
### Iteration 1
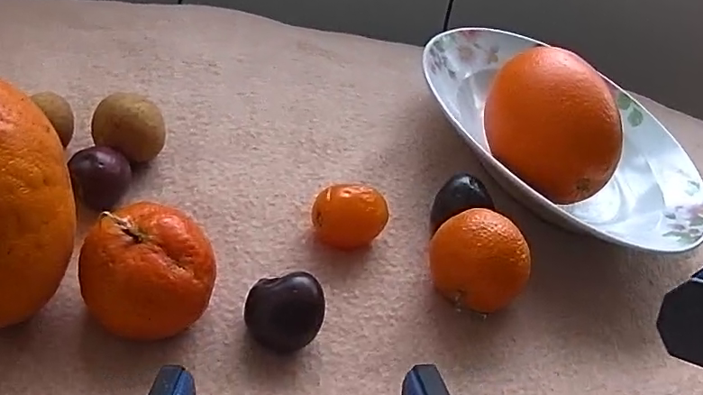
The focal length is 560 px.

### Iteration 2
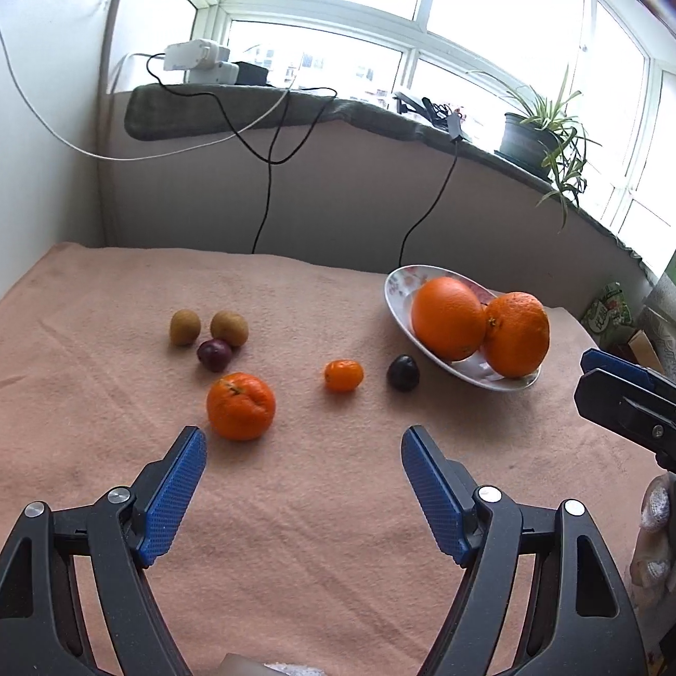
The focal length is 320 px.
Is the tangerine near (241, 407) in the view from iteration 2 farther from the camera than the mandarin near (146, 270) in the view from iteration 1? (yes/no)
Yes.
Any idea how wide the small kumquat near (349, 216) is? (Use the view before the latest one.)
1.1 inches.
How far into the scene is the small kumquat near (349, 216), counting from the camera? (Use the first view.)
7.6 inches.
